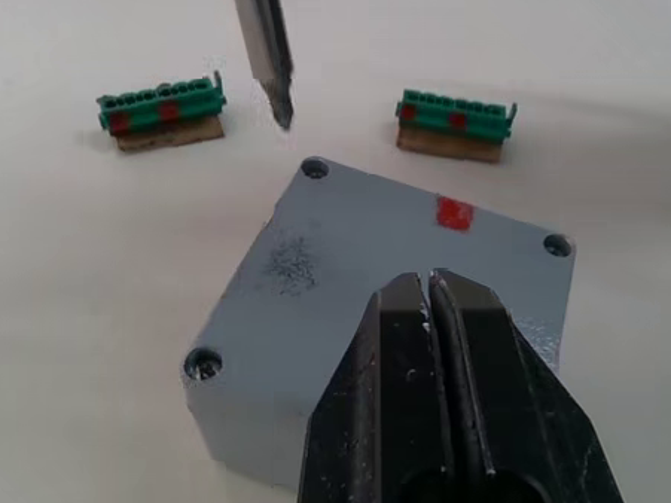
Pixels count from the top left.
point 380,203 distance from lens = 156 mm
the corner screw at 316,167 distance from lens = 163 mm
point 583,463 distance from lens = 59 mm
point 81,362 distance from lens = 186 mm
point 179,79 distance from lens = 265 mm
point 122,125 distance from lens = 232 mm
